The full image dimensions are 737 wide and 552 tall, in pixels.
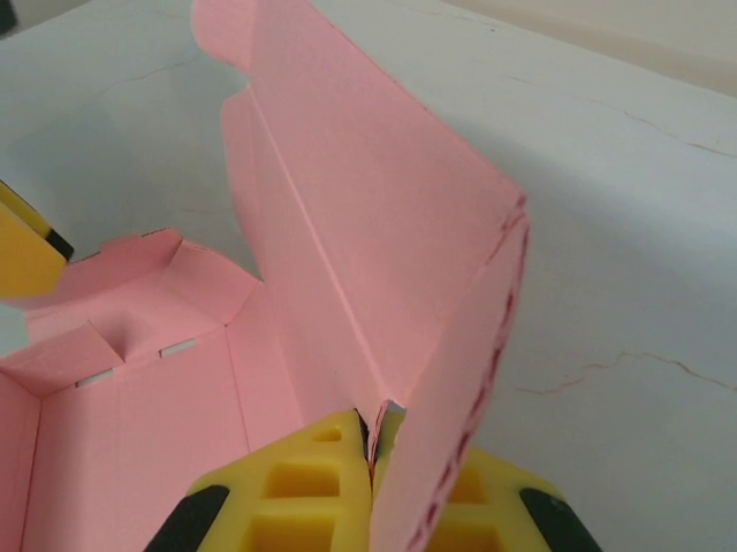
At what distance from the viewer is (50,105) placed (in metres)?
0.39

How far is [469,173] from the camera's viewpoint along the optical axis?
0.07m

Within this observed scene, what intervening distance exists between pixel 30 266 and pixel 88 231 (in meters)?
0.18

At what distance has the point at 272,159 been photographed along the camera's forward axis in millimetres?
154

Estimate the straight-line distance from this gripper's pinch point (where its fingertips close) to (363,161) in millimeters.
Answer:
58

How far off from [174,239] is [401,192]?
0.17m

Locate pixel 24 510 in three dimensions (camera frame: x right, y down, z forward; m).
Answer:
(-0.147, 0.101, 0.194)

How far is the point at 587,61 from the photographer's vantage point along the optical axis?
0.36 meters

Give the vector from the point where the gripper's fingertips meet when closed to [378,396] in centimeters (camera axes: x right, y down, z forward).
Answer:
(0.1, -1.0, -0.4)

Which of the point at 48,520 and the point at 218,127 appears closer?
the point at 48,520

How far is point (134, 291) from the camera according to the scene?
0.23 metres

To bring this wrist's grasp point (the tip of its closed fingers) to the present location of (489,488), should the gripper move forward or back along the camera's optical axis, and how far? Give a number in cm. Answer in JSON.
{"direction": "back", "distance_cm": 3.1}

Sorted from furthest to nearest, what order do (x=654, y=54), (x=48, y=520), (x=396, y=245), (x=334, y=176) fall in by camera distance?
(x=654, y=54) → (x=48, y=520) → (x=334, y=176) → (x=396, y=245)

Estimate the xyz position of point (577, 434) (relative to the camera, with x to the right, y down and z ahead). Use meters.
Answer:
(0.096, 0.072, 0.205)

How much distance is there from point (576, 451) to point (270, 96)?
19.4cm

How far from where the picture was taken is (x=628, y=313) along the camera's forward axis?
0.24m

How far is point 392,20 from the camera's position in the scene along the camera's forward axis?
0.43 meters

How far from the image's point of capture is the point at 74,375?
0.22 metres

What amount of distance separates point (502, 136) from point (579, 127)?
0.06m

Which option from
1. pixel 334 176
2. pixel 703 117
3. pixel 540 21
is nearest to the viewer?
pixel 334 176

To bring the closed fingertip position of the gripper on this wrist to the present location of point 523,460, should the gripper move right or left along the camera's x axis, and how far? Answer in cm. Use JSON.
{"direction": "right", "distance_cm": 6.9}

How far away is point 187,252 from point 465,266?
0.19 m

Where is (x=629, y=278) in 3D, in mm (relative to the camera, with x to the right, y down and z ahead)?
(145, 2, 248)

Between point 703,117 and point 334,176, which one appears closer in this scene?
point 334,176

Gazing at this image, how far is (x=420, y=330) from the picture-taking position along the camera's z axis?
0.258 feet

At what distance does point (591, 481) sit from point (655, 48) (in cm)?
33.3

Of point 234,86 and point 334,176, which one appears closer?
point 334,176
